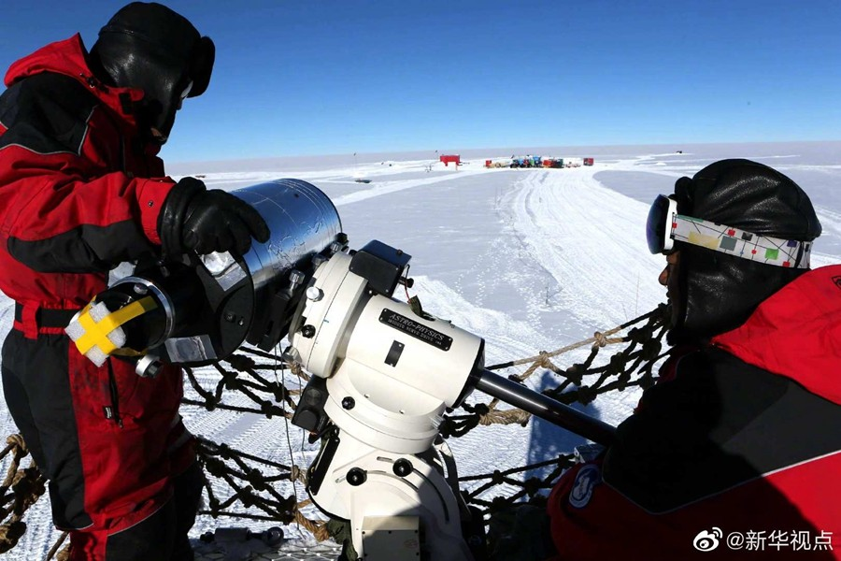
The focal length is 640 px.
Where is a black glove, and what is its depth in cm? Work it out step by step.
Location: (207, 221)
Endpoints: (160, 214), (268, 229)
Apparent size = √((268 - 160)² + (229 - 214)²) = 109 px
True size ≈ 18.6 cm
Distance = focal length × true size / apparent size = 640 × 18.6 / 109 = 109.2 cm
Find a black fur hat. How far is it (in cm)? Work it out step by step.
Location: (734, 275)
Endpoints: (695, 340), (766, 166)
Apparent size = √((766 - 695)² + (340 - 166)²) = 188 px
True size ≈ 36.2 cm
Distance = focal length × true size / apparent size = 640 × 36.2 / 188 = 123.2 cm
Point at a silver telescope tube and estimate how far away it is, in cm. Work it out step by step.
Location: (288, 228)
Endpoints: (257, 301), (307, 183)
Apparent size = √((307 - 257)² + (301 - 183)²) = 128 px
True size ≈ 27.3 cm
Distance = focal length × true size / apparent size = 640 × 27.3 / 128 = 136.5 cm
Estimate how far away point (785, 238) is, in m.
1.20
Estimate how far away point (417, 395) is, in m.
1.30
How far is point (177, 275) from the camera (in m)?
1.17
